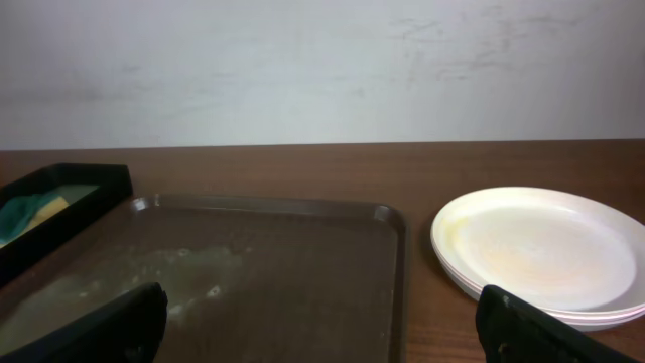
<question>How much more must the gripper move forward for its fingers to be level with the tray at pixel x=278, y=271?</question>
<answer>About 20.2 cm along the axis.</answer>
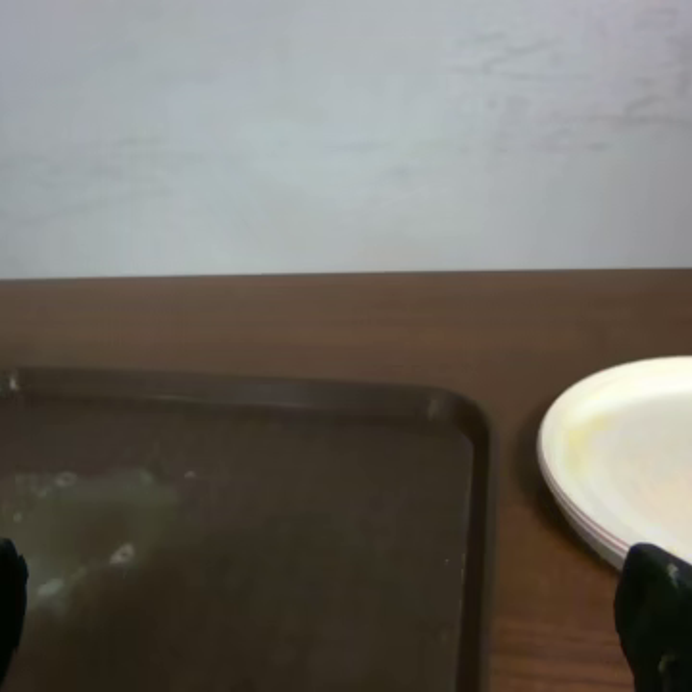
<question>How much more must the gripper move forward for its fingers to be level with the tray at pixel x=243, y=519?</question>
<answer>About 20.1 cm along the axis.</answer>
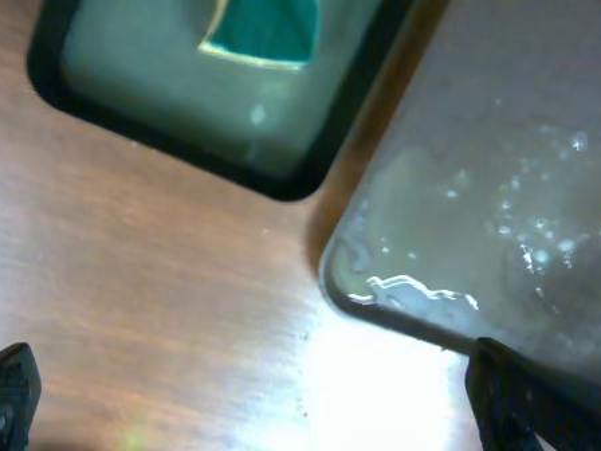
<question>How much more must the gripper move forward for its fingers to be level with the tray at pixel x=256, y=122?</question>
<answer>About 22.3 cm along the axis.</answer>
